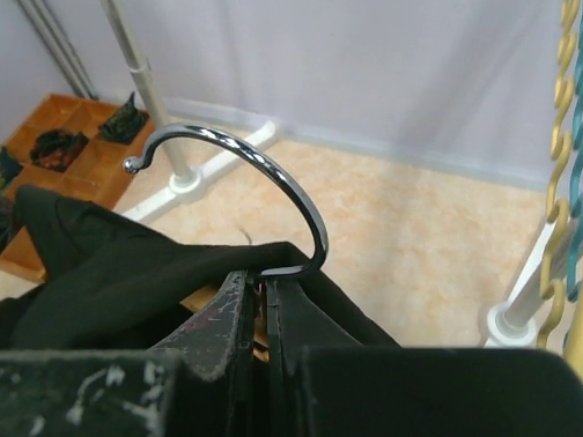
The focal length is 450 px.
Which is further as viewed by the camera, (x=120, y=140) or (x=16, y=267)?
(x=120, y=140)

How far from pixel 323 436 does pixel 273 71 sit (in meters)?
0.75

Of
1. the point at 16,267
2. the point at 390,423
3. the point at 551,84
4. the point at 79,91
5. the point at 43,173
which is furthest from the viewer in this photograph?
the point at 79,91

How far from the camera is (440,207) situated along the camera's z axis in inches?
26.85

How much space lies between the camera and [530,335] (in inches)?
21.05

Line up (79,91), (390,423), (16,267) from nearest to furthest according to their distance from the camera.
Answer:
1. (390,423)
2. (16,267)
3. (79,91)

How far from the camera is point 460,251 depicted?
0.64 metres

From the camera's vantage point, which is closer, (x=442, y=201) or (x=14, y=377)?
(x=14, y=377)

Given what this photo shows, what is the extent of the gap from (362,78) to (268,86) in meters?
0.17

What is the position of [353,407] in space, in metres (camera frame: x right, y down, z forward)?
(0.004, 0.013, 0.032)

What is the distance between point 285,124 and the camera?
2.659 feet

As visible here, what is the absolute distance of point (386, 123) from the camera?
2.416ft

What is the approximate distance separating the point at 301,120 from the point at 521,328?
47.7 centimetres

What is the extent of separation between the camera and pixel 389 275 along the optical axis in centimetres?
63.0

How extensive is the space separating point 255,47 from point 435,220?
0.39 metres

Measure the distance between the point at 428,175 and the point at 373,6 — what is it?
0.887 feet

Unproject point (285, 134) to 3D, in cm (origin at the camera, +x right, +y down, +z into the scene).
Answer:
(-1.2, -15.0, 80.4)

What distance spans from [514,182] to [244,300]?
0.69 m

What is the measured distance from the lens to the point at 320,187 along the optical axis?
28.63 inches

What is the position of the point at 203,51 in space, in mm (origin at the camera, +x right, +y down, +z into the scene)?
(-152, -286, 760)

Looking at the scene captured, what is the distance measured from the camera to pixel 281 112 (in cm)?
80.9

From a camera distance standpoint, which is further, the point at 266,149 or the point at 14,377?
the point at 266,149

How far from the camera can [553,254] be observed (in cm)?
24.1
